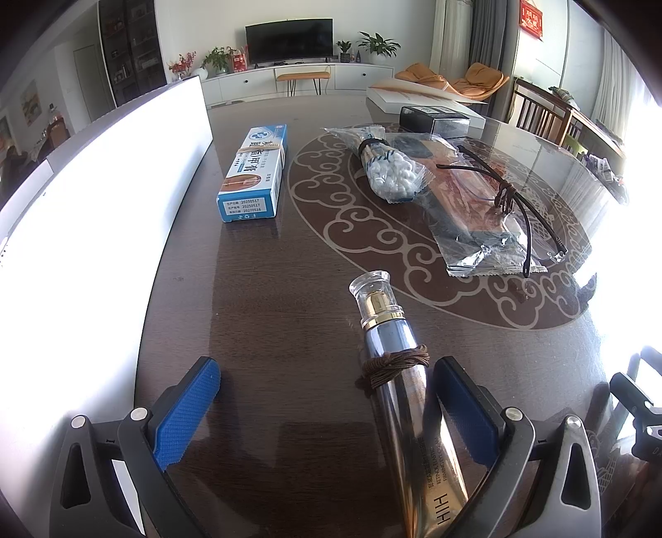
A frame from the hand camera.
How long would a straight line from the dark table seen at column 257, row 315 to the point at column 360, row 270 be?

2.6 inches

Of the two, the flat white box seen at column 414, row 97 and the shiny cosmetic tube seen at column 395, row 373, which is closest to the camera?

the shiny cosmetic tube

Compute the depth difference, the black box seen at column 435, row 116 minus the dark table seen at column 257, row 315.

4.8 inches

Please identify which of the blue ointment box seen at column 255, row 174 and the point at column 360, row 270 is nearest the camera.

the point at column 360, row 270

Depth of the point at column 230, row 114 from the viewer?

14.5 inches

